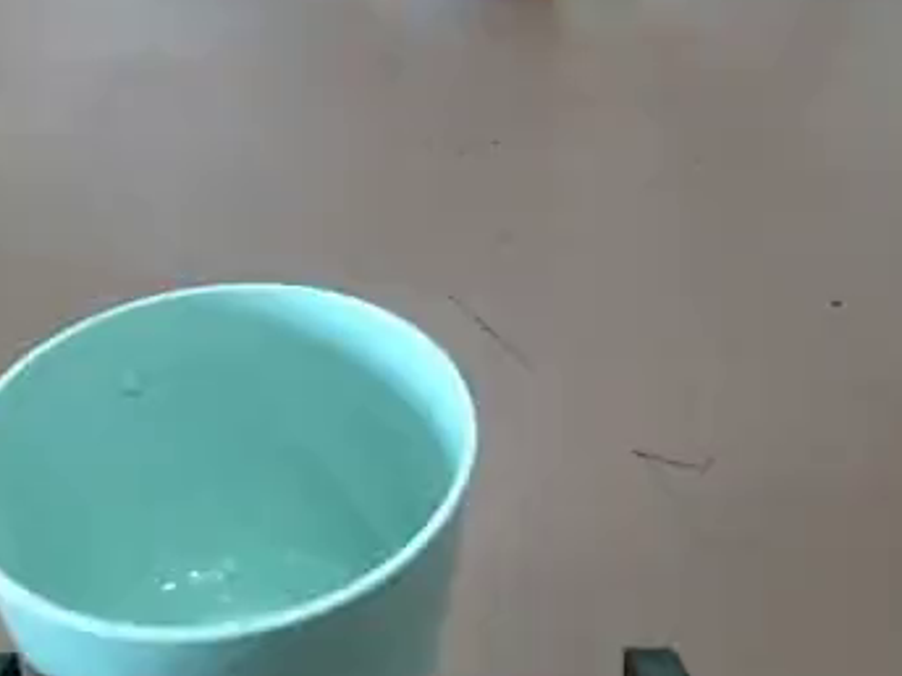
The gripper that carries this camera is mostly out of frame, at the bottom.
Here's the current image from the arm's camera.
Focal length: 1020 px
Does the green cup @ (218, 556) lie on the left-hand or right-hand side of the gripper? left
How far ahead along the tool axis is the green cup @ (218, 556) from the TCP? approximately 50 millimetres
